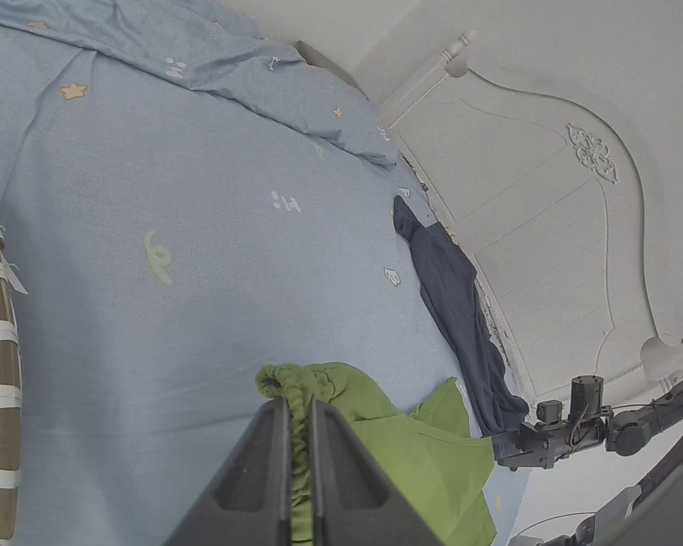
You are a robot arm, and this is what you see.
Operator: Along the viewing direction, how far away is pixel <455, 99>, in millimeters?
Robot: 967 millimeters
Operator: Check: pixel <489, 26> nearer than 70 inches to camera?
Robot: yes
